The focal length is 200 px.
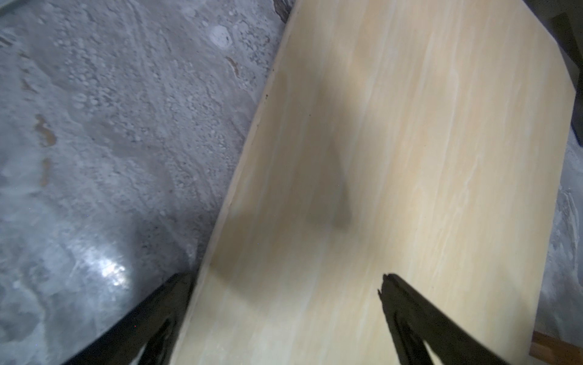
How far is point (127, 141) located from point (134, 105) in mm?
14

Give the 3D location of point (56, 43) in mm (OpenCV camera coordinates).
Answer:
(-88, -46, 77)

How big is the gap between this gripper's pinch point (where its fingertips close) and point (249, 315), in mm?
27

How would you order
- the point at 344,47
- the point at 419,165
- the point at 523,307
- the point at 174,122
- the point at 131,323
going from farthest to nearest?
1. the point at 523,307
2. the point at 419,165
3. the point at 344,47
4. the point at 174,122
5. the point at 131,323

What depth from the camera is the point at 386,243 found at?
12.9cm

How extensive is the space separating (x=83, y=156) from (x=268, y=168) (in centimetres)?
7.5

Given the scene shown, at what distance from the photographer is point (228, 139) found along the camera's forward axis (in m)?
0.098

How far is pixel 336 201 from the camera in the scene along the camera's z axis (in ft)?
0.385

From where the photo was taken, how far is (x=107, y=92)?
83 millimetres

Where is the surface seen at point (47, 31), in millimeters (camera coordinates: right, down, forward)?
(-90, -49, 76)

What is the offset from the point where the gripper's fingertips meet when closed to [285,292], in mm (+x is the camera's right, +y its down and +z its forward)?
(-1, 10, 14)

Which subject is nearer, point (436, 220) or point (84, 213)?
point (84, 213)

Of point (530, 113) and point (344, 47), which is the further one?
point (530, 113)

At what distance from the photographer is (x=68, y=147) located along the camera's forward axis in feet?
0.260

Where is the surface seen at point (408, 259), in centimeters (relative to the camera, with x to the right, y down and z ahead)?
(8.1, 5.4, 13.6)

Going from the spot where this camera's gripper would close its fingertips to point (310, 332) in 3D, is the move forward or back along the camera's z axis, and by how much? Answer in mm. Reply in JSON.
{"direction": "forward", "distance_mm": 19}

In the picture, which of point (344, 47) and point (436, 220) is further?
point (436, 220)

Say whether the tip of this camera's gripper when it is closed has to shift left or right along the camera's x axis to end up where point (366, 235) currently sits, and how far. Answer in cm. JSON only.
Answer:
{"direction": "right", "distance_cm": 4.8}

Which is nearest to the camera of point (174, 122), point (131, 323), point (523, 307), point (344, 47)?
point (131, 323)

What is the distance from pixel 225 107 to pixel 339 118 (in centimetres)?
6.3

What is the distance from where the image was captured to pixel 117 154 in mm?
84

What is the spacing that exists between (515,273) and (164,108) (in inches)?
11.45

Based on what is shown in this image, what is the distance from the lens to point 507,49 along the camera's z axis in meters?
0.177

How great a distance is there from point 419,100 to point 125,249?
180mm

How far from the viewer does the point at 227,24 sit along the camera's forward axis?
0.097 meters

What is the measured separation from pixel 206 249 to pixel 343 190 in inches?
3.06

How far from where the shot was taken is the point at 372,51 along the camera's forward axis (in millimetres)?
123
